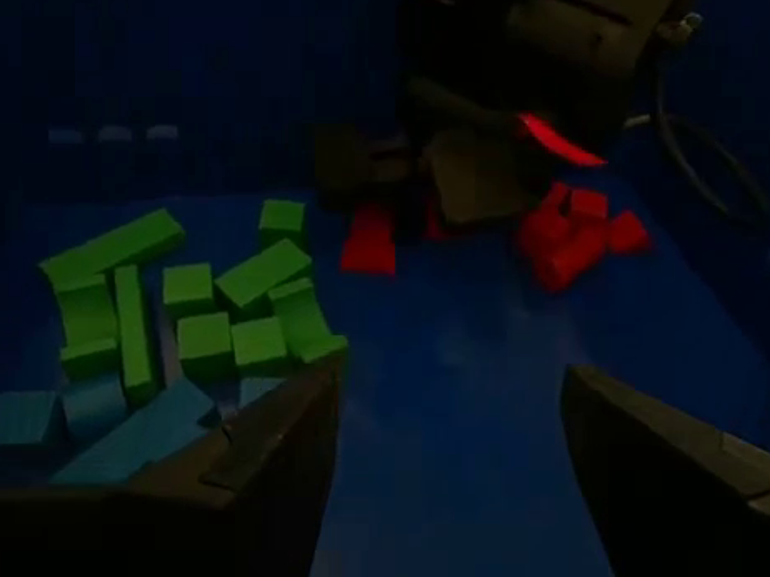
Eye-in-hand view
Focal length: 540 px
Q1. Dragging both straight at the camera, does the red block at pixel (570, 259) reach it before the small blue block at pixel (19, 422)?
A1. no

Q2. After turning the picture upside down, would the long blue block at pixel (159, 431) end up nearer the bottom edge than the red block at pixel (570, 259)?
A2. no

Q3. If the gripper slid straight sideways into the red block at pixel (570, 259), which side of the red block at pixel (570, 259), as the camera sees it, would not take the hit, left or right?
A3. right

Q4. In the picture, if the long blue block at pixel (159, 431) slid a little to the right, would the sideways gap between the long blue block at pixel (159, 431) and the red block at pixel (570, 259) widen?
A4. no

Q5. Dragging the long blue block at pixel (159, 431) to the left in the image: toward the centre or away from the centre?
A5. away from the centre

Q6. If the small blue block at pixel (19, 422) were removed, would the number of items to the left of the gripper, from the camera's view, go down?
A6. yes

